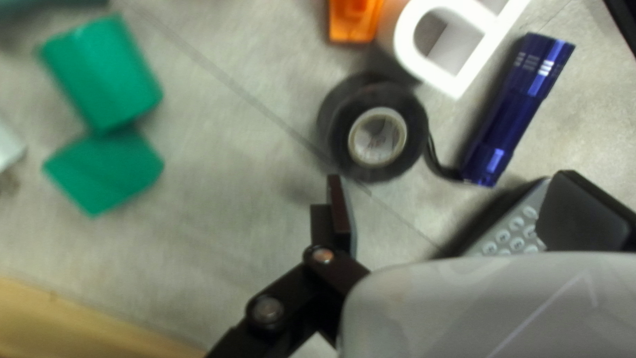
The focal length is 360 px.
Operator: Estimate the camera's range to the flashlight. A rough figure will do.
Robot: 20 cm.
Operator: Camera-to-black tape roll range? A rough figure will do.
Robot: 20 cm.
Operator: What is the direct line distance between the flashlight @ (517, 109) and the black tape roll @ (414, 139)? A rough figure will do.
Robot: 6 cm.
